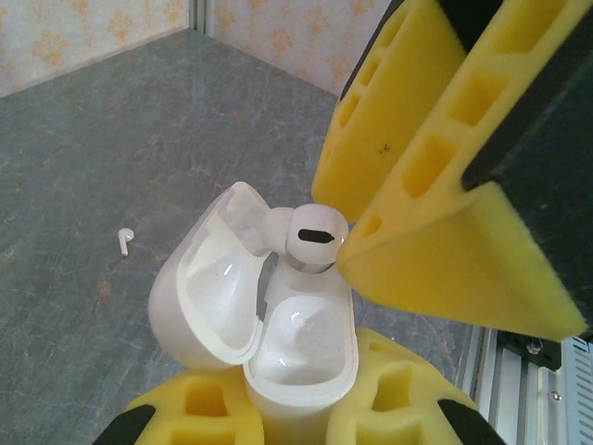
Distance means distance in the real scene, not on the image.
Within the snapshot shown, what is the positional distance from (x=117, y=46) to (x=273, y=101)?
1.014ft

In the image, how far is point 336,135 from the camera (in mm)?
107

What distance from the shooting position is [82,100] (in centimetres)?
55.4

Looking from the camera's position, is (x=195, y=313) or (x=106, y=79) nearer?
(x=195, y=313)

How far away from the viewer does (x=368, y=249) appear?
65 mm

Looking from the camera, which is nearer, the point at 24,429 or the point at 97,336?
the point at 24,429

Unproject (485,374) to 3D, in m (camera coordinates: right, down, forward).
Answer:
(0.211, 0.164, 0.393)

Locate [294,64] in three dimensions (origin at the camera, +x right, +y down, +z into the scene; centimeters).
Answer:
(0.5, -34.3, 78.3)

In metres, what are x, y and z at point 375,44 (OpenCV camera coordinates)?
(0.025, -0.052, 0.106)

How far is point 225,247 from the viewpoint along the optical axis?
0.263ft

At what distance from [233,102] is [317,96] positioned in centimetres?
17.2

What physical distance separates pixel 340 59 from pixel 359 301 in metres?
0.524

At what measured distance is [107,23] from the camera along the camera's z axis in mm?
631

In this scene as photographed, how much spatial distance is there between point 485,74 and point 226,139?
535mm

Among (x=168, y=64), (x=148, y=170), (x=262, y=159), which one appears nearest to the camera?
(x=148, y=170)

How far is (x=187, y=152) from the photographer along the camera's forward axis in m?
0.525

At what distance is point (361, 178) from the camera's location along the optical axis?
0.106 meters

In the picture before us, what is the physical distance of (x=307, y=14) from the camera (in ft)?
2.323

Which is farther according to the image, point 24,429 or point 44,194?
point 44,194

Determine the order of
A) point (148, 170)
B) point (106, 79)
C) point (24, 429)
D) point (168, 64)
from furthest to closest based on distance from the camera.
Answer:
point (168, 64)
point (106, 79)
point (148, 170)
point (24, 429)

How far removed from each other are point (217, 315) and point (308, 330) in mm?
22

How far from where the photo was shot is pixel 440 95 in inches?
3.87

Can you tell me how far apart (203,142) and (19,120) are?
0.816ft
